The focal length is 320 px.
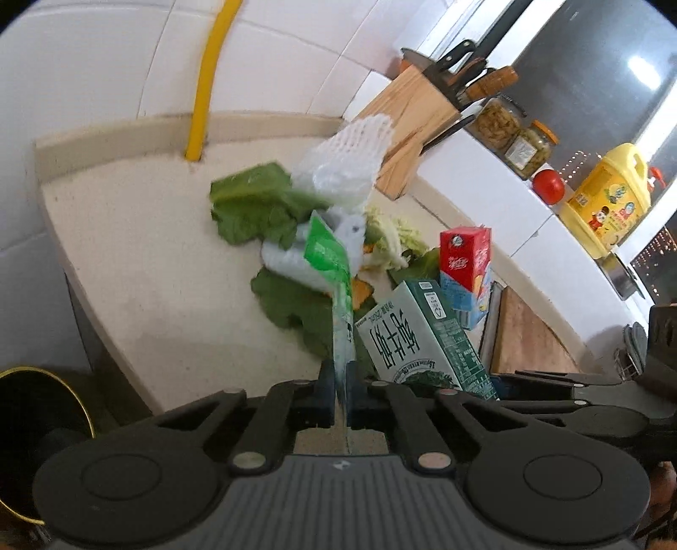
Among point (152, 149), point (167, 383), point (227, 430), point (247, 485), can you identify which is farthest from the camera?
point (152, 149)

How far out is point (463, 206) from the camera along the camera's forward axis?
1.911ft

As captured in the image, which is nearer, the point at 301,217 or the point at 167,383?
the point at 167,383

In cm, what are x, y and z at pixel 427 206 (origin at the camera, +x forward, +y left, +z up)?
(60.2, -17.4, 17.4)

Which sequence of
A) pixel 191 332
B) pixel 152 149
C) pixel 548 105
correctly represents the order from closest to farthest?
pixel 191 332, pixel 152 149, pixel 548 105

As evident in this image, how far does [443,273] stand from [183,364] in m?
0.28

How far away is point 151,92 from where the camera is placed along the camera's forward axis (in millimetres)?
248

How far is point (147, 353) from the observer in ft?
0.58

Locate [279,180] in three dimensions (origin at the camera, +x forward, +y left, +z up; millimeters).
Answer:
(269, 55, 101)

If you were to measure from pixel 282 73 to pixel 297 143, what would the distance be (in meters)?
0.14

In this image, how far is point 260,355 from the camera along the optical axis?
22.1cm

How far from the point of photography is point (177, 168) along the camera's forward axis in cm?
30.7

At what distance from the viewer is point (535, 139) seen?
477 millimetres

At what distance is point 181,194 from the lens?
0.934ft

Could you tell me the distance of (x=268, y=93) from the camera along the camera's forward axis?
402 mm

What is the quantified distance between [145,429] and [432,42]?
841 millimetres

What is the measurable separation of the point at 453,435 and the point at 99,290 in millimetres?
233

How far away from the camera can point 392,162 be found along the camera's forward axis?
1.656ft

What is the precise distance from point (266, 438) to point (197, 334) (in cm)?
16.1

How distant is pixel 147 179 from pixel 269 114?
249 mm

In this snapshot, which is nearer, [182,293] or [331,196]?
[182,293]

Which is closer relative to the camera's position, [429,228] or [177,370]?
[177,370]

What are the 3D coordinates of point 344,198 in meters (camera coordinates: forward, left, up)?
(0.311, -0.004, 0.096)
